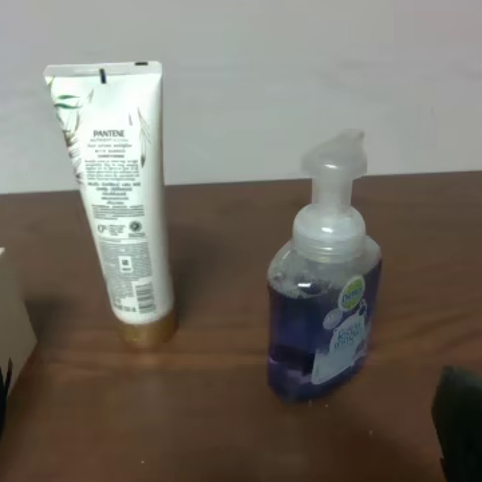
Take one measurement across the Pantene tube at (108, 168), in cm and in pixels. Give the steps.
Actual size ≈ 18.6 cm
Edges: (103, 63), (117, 319)
Apparent size = √((117 − 103)² + (319 − 63)²) = 256 px
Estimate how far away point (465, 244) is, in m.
0.45
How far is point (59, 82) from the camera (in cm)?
26.5
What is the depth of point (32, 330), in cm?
37.2
